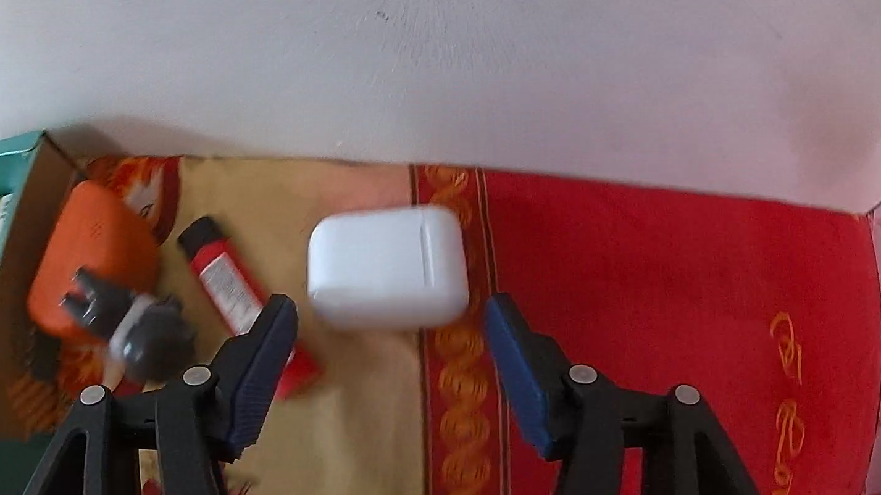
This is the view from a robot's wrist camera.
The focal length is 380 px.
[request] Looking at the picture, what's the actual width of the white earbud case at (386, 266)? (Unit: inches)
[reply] 2.2 inches
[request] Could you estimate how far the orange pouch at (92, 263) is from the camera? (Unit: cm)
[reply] 11.1 centimeters
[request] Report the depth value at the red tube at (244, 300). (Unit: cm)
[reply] 13.1 centimeters
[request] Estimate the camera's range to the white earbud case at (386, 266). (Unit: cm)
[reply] 12.5 centimeters
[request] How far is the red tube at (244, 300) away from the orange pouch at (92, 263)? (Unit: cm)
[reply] 6.4 centimeters
